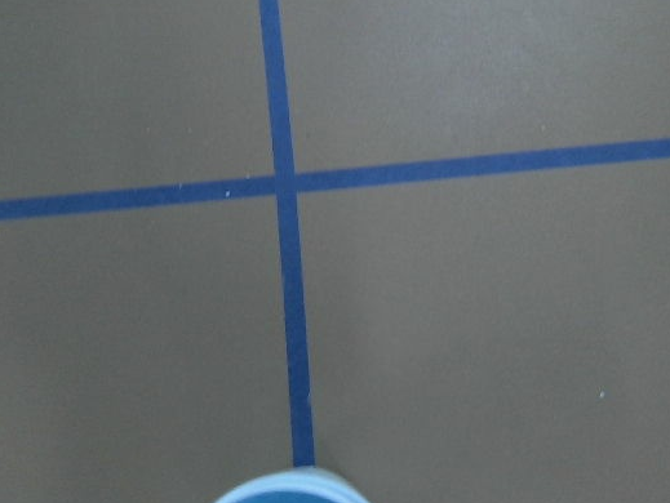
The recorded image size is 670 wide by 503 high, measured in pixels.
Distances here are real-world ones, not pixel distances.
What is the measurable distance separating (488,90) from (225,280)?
0.534 feet

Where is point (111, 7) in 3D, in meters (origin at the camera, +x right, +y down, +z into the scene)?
(-0.117, -0.128, 0.316)

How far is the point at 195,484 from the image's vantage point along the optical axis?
272 mm

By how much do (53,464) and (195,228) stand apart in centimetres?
12.7

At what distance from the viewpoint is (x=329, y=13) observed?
1.023 feet

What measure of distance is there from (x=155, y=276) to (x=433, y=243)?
135 millimetres

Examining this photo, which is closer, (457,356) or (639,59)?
(457,356)

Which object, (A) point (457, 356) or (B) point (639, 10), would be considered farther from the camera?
(B) point (639, 10)

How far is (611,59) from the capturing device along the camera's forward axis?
30.4 centimetres

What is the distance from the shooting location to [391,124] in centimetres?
30.0

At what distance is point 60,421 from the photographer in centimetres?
27.9

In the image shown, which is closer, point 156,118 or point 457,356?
point 457,356

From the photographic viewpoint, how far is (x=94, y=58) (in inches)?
12.25

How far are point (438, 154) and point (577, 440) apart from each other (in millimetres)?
151

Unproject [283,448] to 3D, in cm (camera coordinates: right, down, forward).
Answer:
(-2.4, 9.1, 27.4)

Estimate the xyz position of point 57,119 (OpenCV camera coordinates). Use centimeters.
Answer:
(-14.1, -6.7, 30.6)

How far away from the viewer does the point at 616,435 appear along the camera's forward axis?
0.270 meters

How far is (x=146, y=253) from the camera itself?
11.50 inches

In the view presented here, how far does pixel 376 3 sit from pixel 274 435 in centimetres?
22.4

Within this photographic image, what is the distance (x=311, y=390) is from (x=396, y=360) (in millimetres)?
42

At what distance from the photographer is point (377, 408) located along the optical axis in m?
0.276
